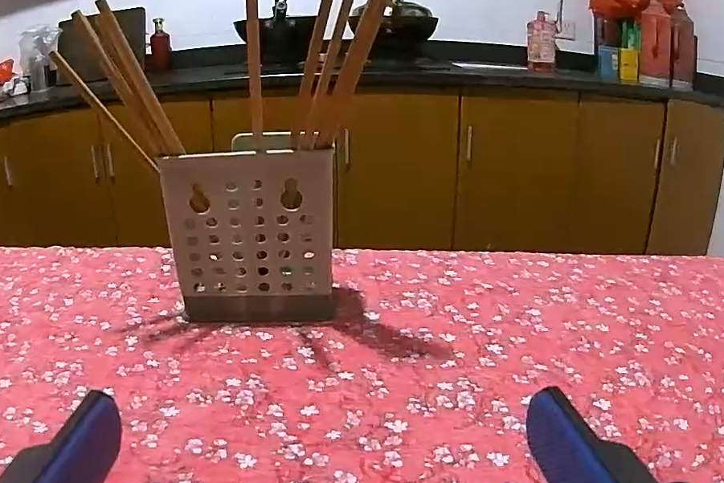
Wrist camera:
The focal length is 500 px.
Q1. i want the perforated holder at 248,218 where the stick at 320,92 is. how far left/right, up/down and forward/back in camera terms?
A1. 5.5 cm to the right, 8.2 cm up and 5.4 cm back

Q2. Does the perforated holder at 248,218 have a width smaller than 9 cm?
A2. nope

